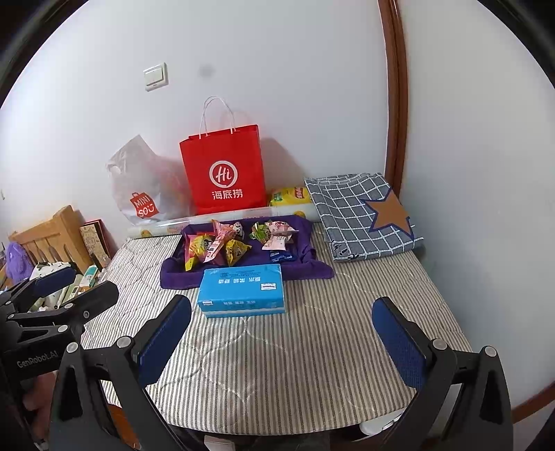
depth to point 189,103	54.6 cm
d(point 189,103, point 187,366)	71.2 cm
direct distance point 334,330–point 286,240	24.5 cm
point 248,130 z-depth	50.9 cm
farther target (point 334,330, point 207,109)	Point 207,109
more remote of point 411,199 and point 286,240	Point 411,199
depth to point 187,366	29.2 cm
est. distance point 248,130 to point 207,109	20.6 cm
